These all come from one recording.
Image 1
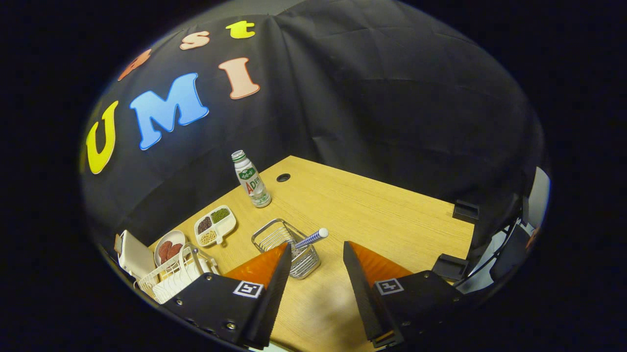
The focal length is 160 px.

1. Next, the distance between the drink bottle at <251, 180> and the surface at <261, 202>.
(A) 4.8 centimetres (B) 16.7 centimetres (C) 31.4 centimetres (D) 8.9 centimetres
D
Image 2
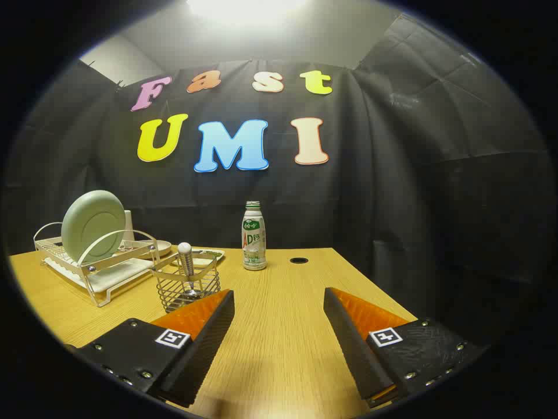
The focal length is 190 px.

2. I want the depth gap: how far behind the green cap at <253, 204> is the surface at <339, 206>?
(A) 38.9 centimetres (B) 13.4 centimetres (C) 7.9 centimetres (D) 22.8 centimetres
A
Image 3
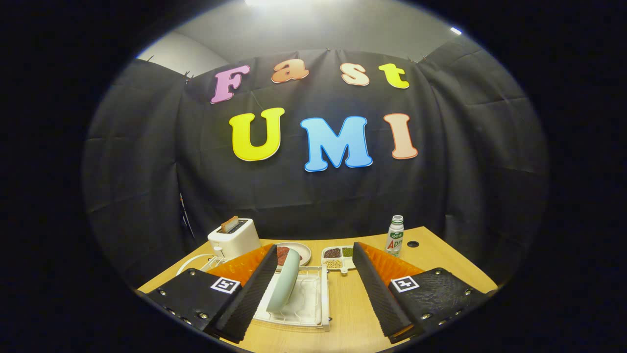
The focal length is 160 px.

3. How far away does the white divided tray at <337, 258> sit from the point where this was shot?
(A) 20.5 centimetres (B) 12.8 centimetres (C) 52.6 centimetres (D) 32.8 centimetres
C
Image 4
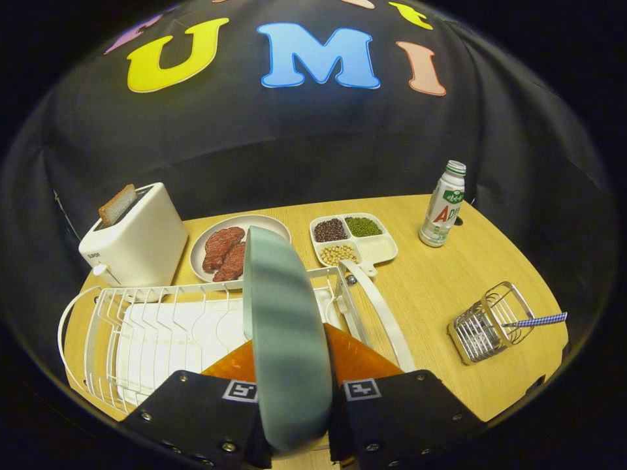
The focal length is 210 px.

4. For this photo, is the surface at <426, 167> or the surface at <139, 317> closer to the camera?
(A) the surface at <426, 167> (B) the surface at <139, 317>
B
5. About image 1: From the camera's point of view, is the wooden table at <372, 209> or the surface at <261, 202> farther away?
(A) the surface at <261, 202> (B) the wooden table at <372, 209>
A
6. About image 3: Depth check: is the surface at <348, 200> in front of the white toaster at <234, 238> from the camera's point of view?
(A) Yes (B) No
B
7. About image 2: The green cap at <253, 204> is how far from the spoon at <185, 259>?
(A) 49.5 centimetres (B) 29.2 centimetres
B
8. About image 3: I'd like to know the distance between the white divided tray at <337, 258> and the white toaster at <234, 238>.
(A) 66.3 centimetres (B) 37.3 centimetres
B
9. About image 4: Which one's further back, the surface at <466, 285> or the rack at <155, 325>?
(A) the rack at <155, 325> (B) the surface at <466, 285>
B
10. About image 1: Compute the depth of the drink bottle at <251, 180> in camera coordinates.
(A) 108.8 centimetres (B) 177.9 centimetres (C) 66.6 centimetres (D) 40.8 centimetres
D
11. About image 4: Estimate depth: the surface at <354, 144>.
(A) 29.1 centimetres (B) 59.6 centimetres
B
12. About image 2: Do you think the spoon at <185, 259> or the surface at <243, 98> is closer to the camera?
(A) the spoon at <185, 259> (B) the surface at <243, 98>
A
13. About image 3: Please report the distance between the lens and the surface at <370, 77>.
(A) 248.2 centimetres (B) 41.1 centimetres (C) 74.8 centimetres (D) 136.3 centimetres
C
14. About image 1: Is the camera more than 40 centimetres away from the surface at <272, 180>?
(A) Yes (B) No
A
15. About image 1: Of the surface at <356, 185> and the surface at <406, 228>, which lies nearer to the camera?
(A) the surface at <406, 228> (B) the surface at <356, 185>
A
